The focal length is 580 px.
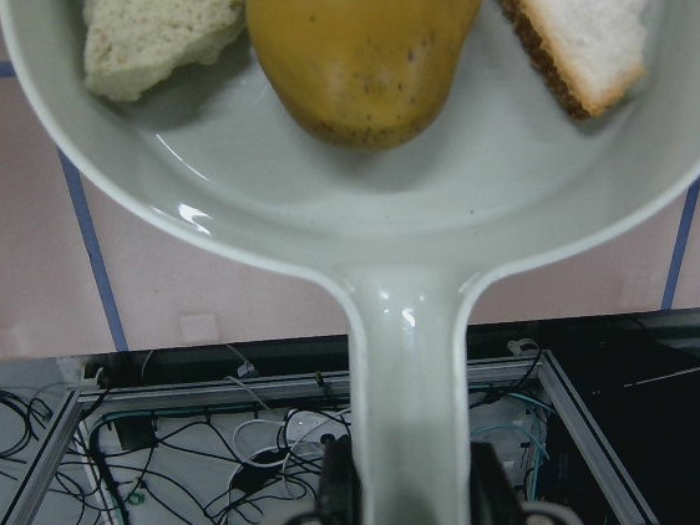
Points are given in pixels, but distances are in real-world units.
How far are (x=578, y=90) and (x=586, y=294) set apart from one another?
1.095 feet

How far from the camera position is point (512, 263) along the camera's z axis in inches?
6.09

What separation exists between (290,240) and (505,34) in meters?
0.107

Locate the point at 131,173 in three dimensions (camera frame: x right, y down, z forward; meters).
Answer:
(-0.062, -0.025, 0.166)

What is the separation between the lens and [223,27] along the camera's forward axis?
192 mm

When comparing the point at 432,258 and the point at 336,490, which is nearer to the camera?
the point at 336,490

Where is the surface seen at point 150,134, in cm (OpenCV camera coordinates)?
(-6.7, -4.3, 19.7)

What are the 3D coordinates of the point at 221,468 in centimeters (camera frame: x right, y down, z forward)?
(-33.0, 52.8, 148.4)

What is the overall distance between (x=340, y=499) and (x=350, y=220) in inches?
3.90

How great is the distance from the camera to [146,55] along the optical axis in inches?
7.35

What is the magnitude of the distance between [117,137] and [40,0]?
0.044 metres

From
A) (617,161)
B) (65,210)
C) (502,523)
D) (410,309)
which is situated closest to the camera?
(502,523)

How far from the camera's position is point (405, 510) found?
13.9 centimetres

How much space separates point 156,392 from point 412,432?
4.385 feet

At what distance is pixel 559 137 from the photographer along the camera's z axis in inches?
8.05

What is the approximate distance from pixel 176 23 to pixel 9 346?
0.391 metres

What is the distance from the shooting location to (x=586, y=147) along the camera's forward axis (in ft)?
0.662

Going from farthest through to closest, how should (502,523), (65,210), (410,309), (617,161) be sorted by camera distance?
(65,210) > (617,161) > (410,309) > (502,523)

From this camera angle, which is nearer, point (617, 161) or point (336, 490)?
point (336, 490)

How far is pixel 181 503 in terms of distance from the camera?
1.535 metres

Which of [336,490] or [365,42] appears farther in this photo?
[365,42]

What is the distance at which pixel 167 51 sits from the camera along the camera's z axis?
0.189m

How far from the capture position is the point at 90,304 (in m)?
0.466
